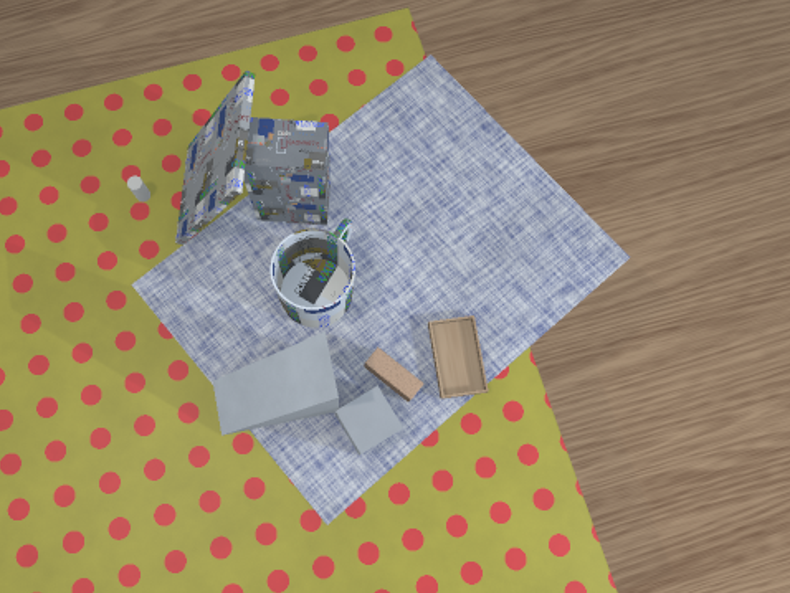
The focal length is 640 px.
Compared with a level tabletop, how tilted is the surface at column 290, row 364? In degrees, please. about 48°
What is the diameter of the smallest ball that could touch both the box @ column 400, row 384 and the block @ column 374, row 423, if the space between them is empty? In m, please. about 0.012 m
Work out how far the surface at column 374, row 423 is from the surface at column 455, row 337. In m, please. about 0.136 m
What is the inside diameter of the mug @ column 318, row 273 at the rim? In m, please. about 0.076 m
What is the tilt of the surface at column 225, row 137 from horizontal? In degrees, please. about 60°
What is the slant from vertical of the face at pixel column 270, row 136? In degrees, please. about 90°
